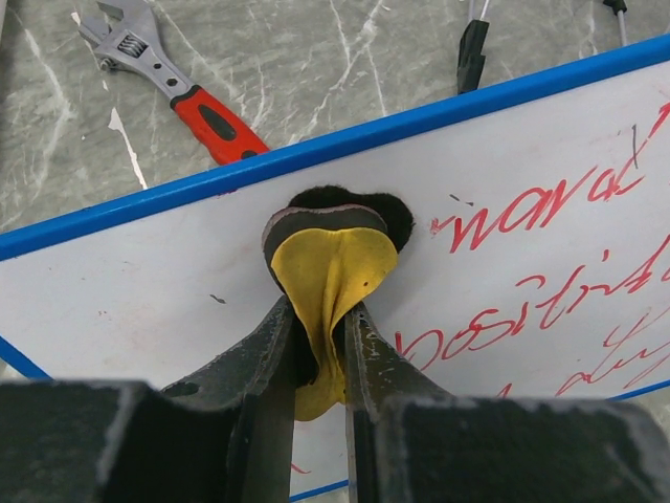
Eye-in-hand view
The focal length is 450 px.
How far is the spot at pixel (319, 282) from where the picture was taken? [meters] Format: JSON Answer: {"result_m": 0.120}
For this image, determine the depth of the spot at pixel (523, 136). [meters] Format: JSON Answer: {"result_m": 0.128}
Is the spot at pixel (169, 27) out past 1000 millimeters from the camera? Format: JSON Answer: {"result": false}
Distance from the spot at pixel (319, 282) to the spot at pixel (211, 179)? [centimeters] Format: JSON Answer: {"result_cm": 4.0}
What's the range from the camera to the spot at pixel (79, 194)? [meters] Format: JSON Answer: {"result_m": 0.329}
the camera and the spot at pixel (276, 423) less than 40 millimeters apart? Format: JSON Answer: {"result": false}
